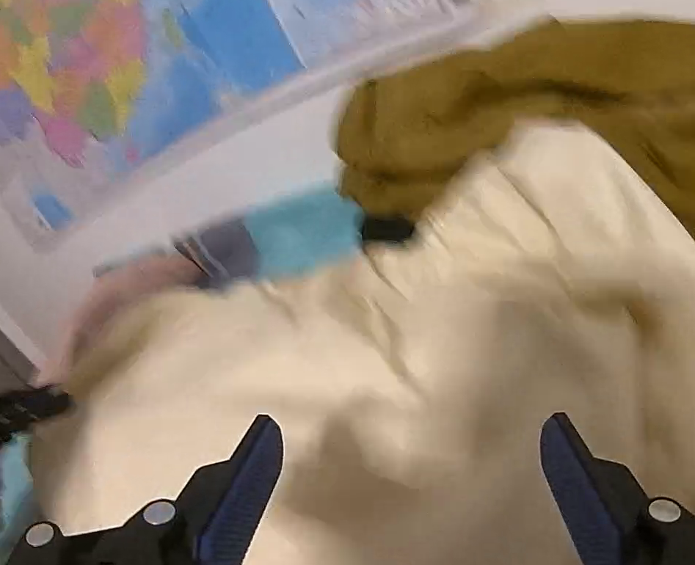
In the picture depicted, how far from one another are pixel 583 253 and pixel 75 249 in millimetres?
850

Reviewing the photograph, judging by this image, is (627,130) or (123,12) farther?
(123,12)

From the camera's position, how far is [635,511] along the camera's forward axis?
0.062m

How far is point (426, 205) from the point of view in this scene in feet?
0.946

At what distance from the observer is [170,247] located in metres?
0.606

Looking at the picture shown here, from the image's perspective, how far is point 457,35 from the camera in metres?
0.298

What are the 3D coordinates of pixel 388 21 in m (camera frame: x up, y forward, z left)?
(0.205, 0.310, -0.025)

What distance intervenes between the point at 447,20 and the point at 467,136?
10.9 centimetres

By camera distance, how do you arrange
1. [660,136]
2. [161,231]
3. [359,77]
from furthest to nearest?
[161,231], [359,77], [660,136]

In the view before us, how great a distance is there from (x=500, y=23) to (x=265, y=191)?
302 mm

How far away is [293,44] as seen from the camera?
0.350 meters

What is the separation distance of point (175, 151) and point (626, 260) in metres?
0.482

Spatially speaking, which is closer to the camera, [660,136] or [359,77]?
[660,136]

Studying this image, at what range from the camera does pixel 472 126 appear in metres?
0.268

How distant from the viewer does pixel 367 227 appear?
1.090 feet

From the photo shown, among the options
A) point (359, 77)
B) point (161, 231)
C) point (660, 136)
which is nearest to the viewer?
point (660, 136)

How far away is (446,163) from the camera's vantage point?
272 millimetres

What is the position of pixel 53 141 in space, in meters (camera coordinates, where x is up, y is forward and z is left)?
(0.217, 0.551, 0.451)

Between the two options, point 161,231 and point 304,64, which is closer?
point 304,64

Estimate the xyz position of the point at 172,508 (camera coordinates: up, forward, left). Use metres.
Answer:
(-0.041, 0.072, 0.034)

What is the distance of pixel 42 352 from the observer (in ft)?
4.499

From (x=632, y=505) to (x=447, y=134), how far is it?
253 millimetres

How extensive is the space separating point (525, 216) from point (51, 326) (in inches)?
53.25
